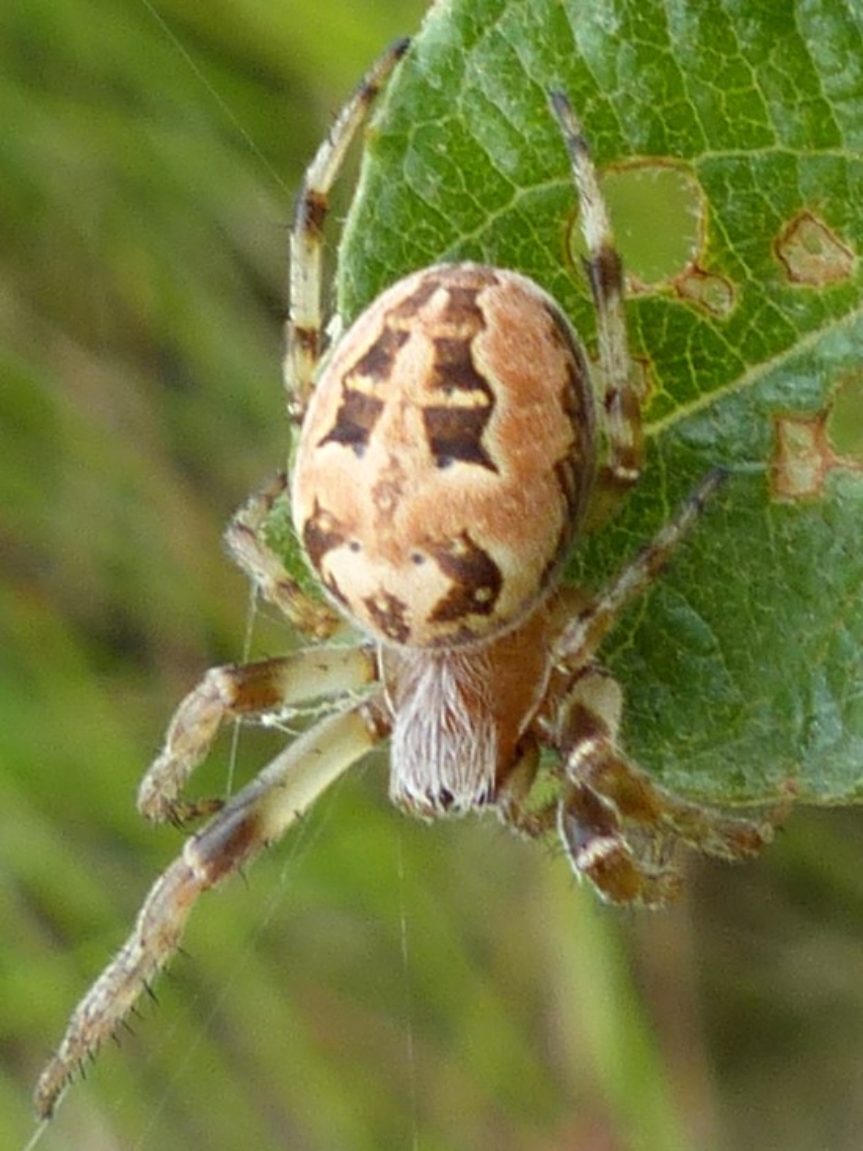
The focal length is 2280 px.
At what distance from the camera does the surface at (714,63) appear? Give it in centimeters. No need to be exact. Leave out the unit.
4

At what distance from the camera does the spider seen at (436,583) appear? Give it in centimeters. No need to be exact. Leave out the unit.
5

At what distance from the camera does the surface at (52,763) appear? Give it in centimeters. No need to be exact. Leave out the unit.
7

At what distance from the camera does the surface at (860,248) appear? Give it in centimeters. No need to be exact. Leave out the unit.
4

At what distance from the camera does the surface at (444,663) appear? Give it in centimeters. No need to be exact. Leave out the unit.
5

